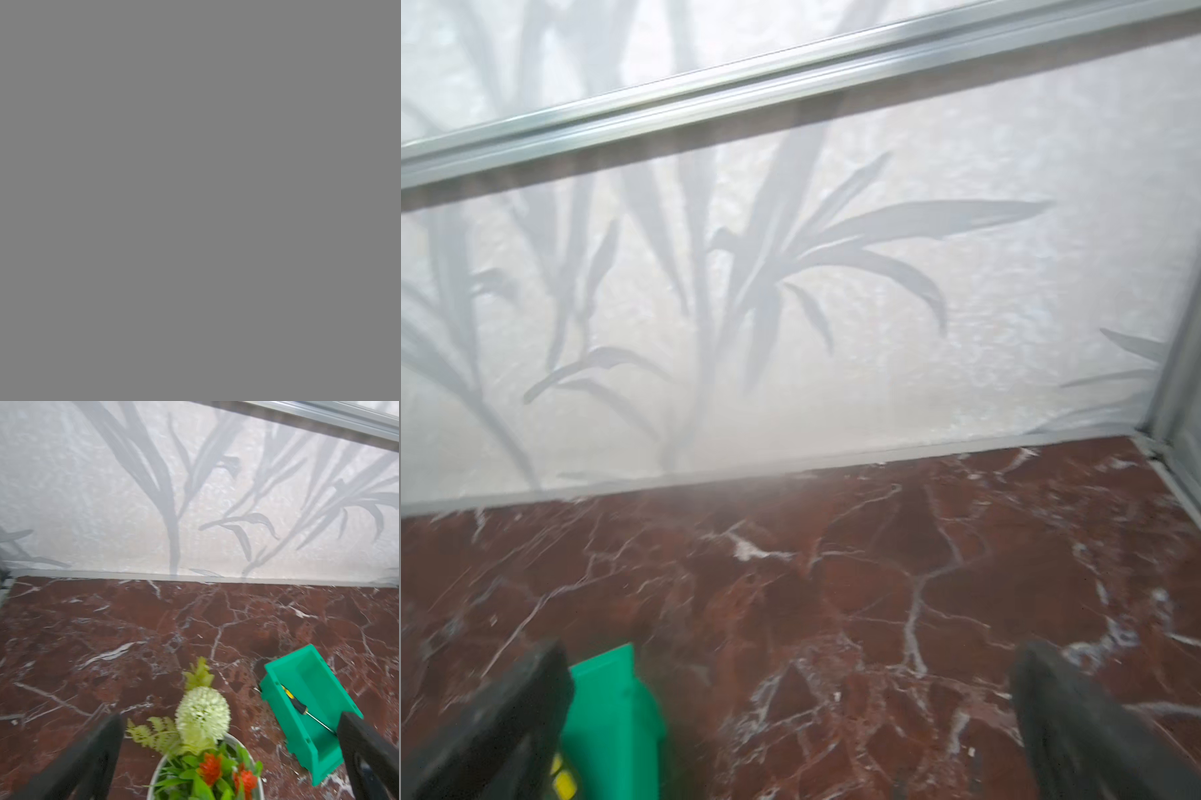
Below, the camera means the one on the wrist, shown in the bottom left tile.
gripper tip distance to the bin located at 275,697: 35.2 cm.
